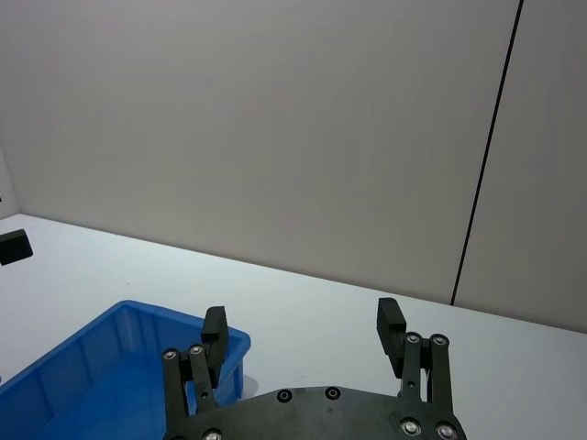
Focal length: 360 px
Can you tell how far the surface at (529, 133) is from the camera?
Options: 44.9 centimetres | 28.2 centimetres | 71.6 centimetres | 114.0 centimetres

44.9 centimetres

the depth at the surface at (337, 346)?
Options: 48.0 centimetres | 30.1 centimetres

48.0 centimetres

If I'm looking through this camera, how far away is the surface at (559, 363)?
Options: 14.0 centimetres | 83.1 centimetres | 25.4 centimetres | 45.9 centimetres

45.9 centimetres

